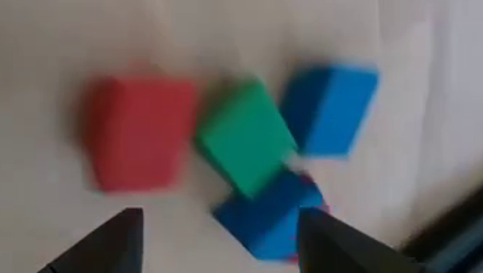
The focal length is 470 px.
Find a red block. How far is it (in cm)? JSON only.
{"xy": [139, 111], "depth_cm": 14.6}
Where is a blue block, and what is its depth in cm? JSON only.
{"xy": [257, 220], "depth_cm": 19.2}
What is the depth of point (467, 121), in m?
0.285
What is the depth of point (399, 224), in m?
0.297
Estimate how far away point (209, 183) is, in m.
0.202
